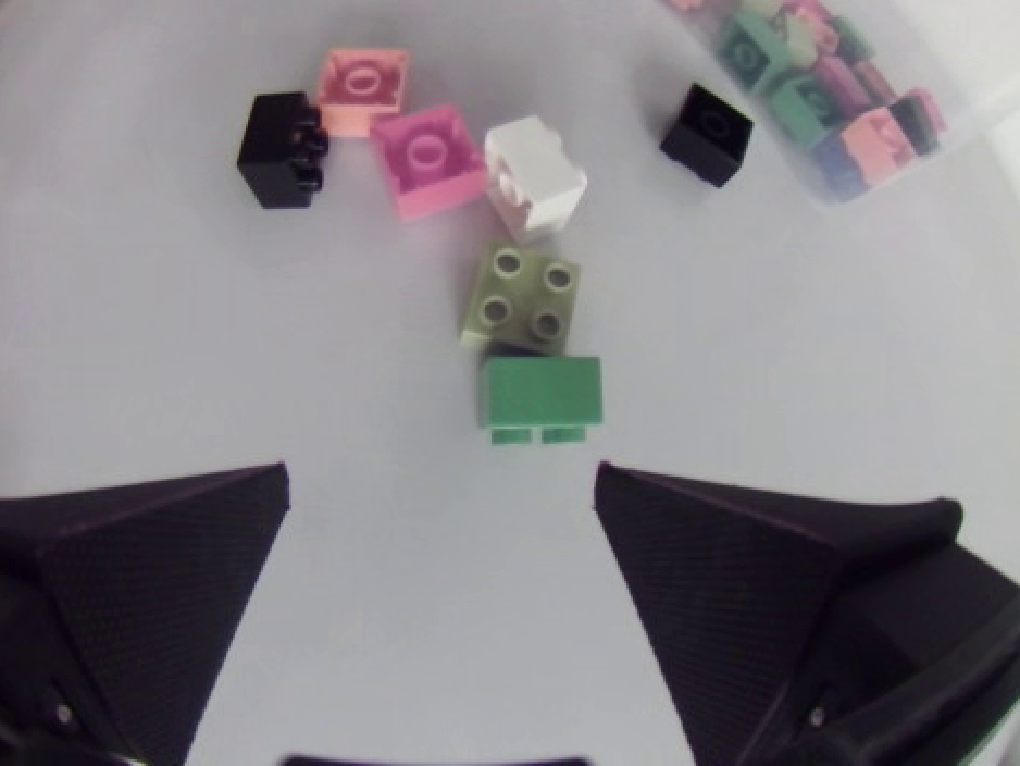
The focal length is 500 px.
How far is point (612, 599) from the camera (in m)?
0.147
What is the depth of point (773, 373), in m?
0.165
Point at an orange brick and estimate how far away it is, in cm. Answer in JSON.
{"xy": [359, 85], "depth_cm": 16.7}
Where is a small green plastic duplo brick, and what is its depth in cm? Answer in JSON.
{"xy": [542, 397], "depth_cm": 13.1}
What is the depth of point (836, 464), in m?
0.158
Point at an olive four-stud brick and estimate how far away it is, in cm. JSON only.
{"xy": [527, 299], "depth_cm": 14.8}
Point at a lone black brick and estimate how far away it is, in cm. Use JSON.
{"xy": [707, 129], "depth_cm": 16.5}
